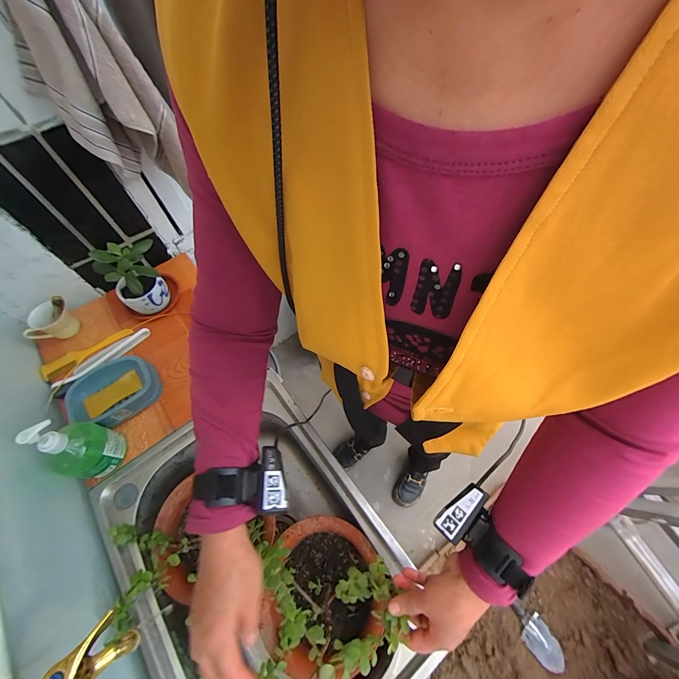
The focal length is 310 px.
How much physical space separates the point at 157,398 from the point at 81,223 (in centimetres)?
46.8

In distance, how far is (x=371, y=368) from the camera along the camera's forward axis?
23.9 cm

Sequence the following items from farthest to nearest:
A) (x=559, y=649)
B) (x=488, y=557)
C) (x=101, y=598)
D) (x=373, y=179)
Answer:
(x=559, y=649)
(x=101, y=598)
(x=488, y=557)
(x=373, y=179)

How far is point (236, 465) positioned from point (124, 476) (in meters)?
0.391

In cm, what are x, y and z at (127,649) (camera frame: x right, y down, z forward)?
(-22.6, 33.0, 32.8)

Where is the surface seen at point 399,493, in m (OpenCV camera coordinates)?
(0.220, 0.568, 1.133)

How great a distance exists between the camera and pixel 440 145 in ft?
0.474

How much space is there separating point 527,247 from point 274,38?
15.1cm

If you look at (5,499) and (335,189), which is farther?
(5,499)

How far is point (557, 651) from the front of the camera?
93.7cm

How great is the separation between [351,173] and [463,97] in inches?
2.33

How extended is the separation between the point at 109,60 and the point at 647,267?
0.684 meters

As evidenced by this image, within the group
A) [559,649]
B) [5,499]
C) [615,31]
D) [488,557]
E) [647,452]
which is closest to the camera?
[615,31]

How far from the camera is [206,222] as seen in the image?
0.294m

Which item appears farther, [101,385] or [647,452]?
[101,385]

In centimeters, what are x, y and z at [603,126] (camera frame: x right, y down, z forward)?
(10.1, -8.1, 11.7)

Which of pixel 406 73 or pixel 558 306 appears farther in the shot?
pixel 558 306

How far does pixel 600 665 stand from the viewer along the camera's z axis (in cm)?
94.0

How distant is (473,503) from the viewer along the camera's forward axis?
13.83 inches

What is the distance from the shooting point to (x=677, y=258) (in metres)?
0.133

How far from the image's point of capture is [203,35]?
160 mm

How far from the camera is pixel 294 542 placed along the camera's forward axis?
21.62 inches

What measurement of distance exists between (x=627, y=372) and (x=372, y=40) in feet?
0.708
